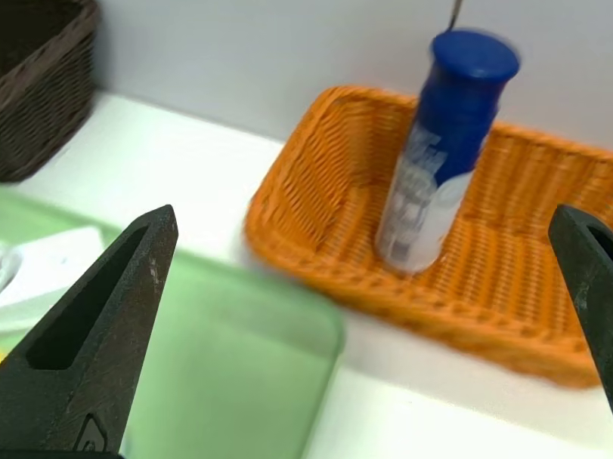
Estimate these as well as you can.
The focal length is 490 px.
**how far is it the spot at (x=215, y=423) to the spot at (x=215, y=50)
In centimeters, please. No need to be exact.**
32 centimeters

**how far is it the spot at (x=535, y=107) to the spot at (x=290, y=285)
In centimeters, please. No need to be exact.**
24 centimeters

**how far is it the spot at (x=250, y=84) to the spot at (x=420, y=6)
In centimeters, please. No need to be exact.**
17 centimeters

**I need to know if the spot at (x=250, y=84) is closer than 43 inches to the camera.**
yes

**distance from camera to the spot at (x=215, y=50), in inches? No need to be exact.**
18 inches

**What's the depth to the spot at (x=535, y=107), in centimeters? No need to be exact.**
38 centimeters

